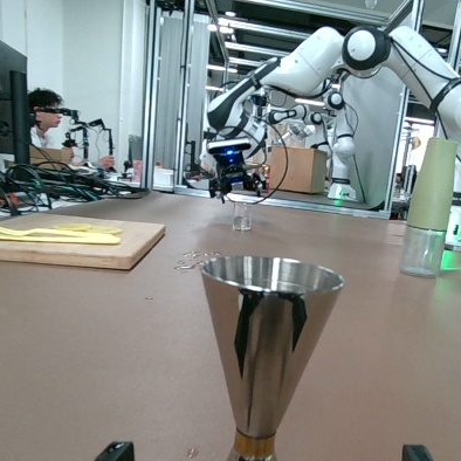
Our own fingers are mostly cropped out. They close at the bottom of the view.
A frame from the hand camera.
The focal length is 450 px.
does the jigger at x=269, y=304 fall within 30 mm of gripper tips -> no
